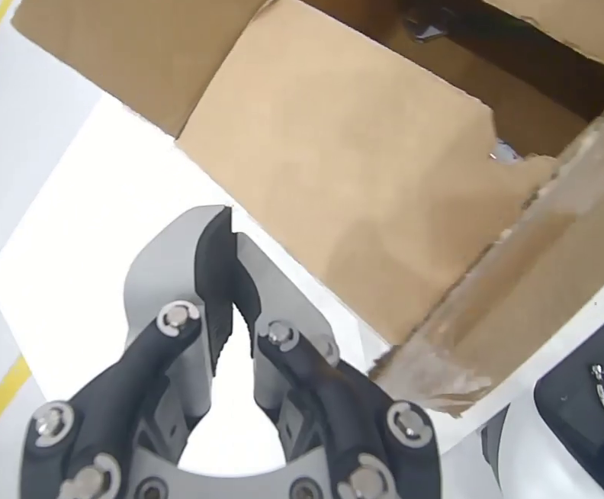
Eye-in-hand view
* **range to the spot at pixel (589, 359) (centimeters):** 63.1
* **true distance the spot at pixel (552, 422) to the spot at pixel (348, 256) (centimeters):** 58.5
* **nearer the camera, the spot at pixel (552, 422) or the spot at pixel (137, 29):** spot at pixel (137, 29)
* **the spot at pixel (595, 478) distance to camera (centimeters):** 53.9
